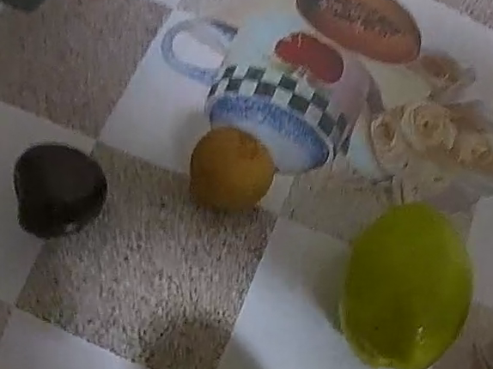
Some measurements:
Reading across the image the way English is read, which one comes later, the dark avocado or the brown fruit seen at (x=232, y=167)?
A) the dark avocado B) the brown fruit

B

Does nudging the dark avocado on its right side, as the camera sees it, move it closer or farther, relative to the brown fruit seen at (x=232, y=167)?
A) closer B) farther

B

